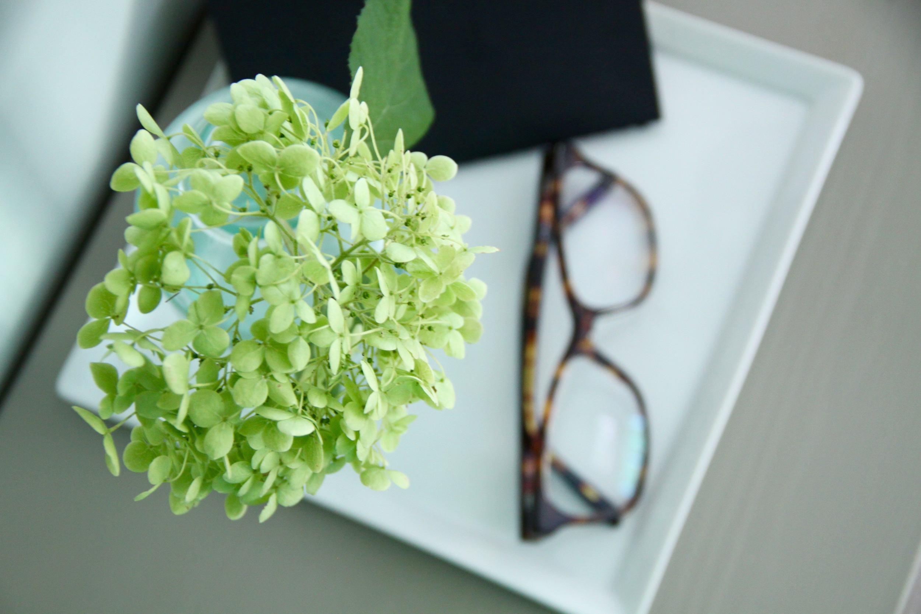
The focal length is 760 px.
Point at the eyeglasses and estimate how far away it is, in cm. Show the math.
Location: (582, 380)
Opposite edges: (577, 521), (590, 162)
Span in pixels = √((590 − 577)² + (521 − 162)²) = 359 px
Real span ≈ 14.5 cm
Depth = focal length × real span ÷ span in pixels = 760 × 14.5 ÷ 359 = 30.7 cm
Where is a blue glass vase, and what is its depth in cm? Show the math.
Location: (224, 235)
Opposite edges: (183, 312), (286, 78)
Span in pixels = √((286 − 183)² + (312 − 78)²) = 256 px
Real span ≈ 7.6 cm
Depth = focal length × real span ÷ span in pixels = 760 × 7.6 ÷ 256 = 22.6 cm
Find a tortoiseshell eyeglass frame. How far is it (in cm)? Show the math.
Location: (578, 344)
Opposite edges: (559, 526), (575, 148)
Span in pixels = √((575 − 559)² + (526 − 148)²) = 378 px
Real span ≈ 15.1 cm
Depth = focal length × real span ÷ span in pixels = 760 × 15.1 ÷ 378 = 30.4 cm
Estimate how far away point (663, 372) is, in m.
0.31
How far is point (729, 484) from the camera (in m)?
0.31
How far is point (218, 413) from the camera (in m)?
0.16
